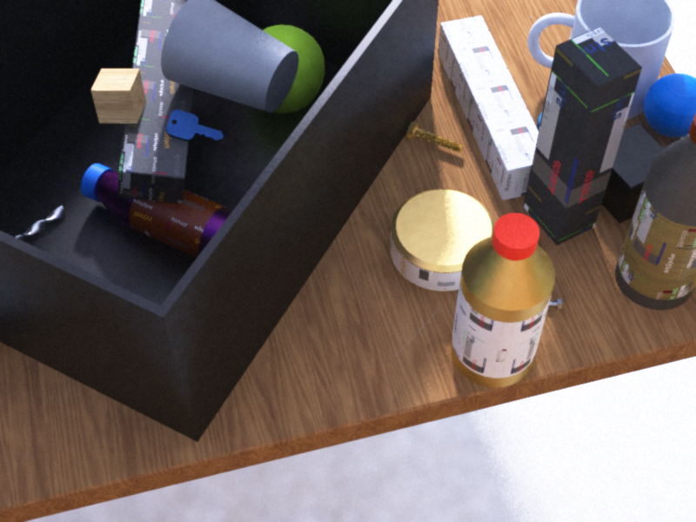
Query: Range to the surface at (650,302) (centimetres)?
Result: 84.0 cm.
Query: Could you estimate how much farther the can located at (437,237) is from the camera than the bottle located at (502,304) (centimetres)?
Result: 12.9 cm.
Query: Does the surface at (331,243) or the surface at (196,359) sit farther from the camera?
Result: The surface at (331,243).
Query: is the camera less than 100 cm away from the surface at (137,470)
Result: Yes.
Query: Which is nearest the camera out of the surface at (511,149) and the surface at (40,496)?
Result: The surface at (40,496).
